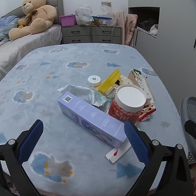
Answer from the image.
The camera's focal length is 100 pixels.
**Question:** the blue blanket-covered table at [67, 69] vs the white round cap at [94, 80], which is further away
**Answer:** blue blanket-covered table

